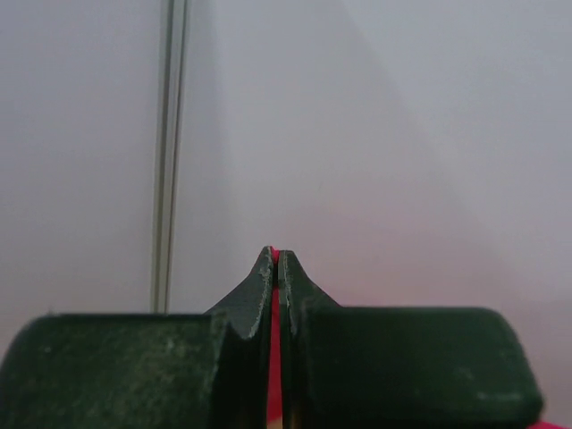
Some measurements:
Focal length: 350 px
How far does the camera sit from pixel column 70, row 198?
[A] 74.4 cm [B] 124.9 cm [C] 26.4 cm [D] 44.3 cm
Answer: D
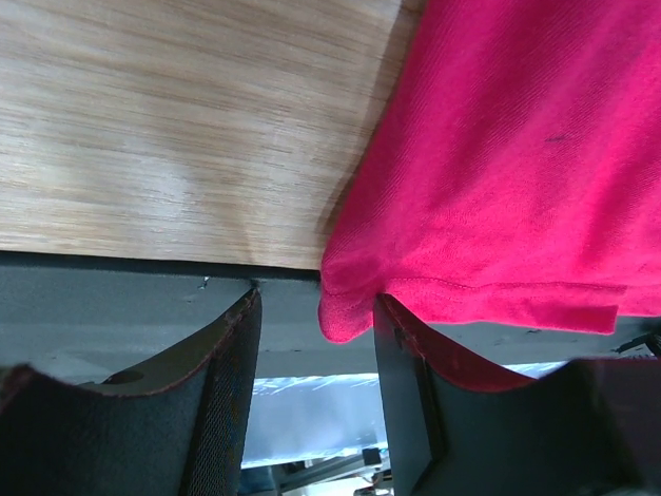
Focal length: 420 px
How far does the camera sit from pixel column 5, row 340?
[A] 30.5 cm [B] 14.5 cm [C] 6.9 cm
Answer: B
